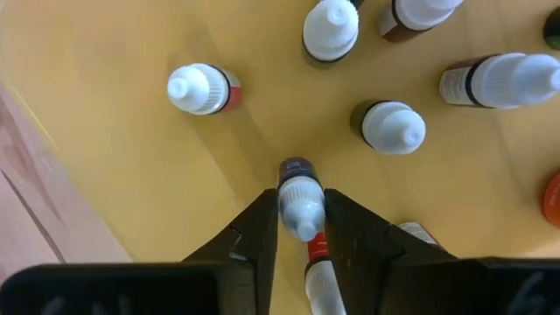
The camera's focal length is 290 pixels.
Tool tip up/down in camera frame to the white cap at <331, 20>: Up.
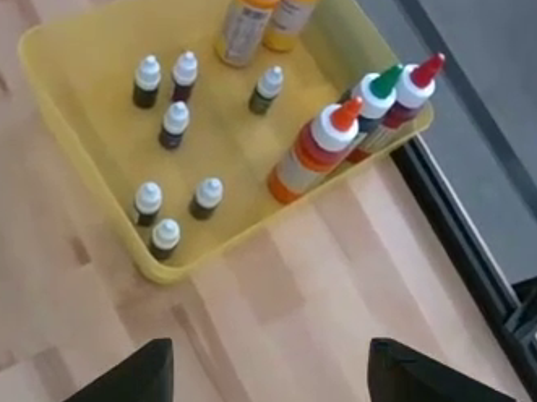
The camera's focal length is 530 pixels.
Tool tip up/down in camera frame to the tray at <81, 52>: Up.
